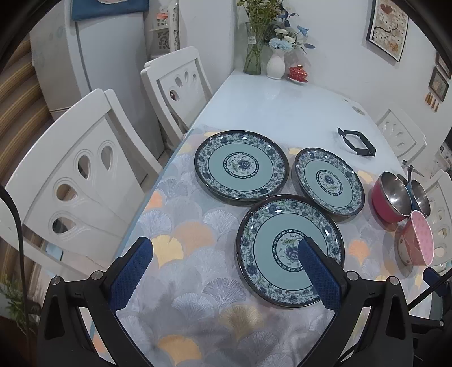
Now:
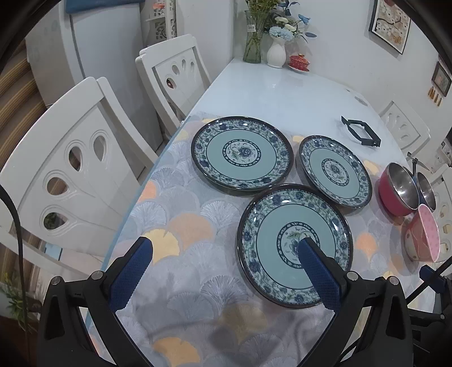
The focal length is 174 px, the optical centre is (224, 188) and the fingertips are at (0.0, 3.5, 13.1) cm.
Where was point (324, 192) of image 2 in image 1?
[317, 202]
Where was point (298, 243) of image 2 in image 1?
[292, 248]
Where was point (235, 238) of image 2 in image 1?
[235, 244]
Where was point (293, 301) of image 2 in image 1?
[287, 301]
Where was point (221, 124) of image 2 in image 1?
[222, 138]
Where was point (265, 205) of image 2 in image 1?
[262, 214]
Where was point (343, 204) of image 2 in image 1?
[336, 212]
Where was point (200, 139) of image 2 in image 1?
[203, 152]
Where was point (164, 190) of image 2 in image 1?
[169, 199]
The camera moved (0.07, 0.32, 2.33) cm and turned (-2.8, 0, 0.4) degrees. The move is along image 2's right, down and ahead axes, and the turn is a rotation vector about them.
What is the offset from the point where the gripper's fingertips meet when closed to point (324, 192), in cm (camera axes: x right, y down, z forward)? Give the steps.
In image 1: (317, 202)
Lens distortion: too large to triangulate
Depth: about 24.1 cm
Right of the camera: about 15.8 cm
Down from the camera: about 0.7 cm
From the fingertips = (right, down, depth) - fingertips = (15.8, 0.7, 24.1) - (0.0, 3.5, 13.1) = (15.8, -2.8, 11.0) cm
Would closing now pinch that exact spot? no
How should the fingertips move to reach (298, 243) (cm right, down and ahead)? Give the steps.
In image 1: (292, 248)
Lens distortion: too large to triangulate
Depth: about 21.2 cm
Right of the camera: about 10.0 cm
Down from the camera: about 7.5 cm
From the fingertips = (right, down, depth) - fingertips = (10.0, 7.5, 21.2) - (0.0, 3.5, 13.1) = (10.0, 4.0, 8.1) cm
Would closing now pinch that exact spot? no
